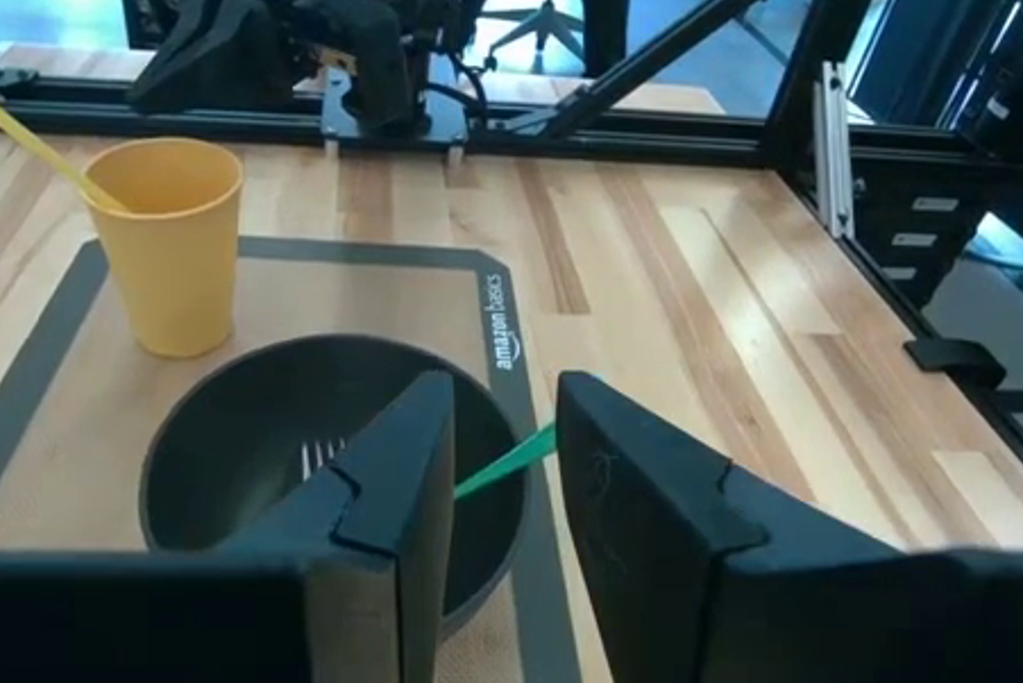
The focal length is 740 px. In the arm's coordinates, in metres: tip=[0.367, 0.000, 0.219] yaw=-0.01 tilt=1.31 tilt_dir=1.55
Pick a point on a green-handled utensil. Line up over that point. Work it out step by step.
Green-handled utensil: at (506, 461)
Where the gripper would land: below the image
Offset right in the image ≈ 0.022 m
Offset up in the image ≈ 0.126 m
Image right, in the arm's axes = (cos(yaw), sin(yaw)) = (cos(-0.01), sin(-0.01)) = (1.000, -0.010)
Image up, in the arm's axes = (-sin(yaw), cos(yaw)) = (0.010, 1.000)
Move = offset right × image right + offset up × image up = 0.022 × (1.000, -0.010) + 0.126 × (0.010, 1.000) = (0.023, 0.126) m
Target = tip + move = (0.367, 0.000) + (0.023, 0.126) = (0.390, 0.126) m
Distance to move = √(0.023² + 0.126²) = 0.128 m
Lined up already (within 0.02 m)? 0.128 ≥ 0.02, so no
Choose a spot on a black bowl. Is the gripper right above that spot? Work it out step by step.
Black bowl: at (257, 479)
Where the gripper would land: below the image
Offset right in the image ≈ -0.091 m
Offset up in the image ≈ 0.151 m
Image right, in the arm's axes = (cos(yaw), sin(yaw)) = (cos(-0.01), sin(-0.01)) = (1.000, -0.010)
Image up, in the arm's axes = (-sin(yaw), cos(yaw)) = (0.010, 1.000)
Move = offset right × image right + offset up × image up = -0.091 × (1.000, -0.010) + 0.151 × (0.010, 1.000) = (-0.089, 0.152) m
Target = tip + move = (0.367, 0.000) + (-0.089, 0.152) = (0.278, 0.152) m
Distance to move = √((-0.089)² + 0.152²) = 0.176 m
Lined up (within 0.02 m)? 0.176 ≥ 0.02, so no
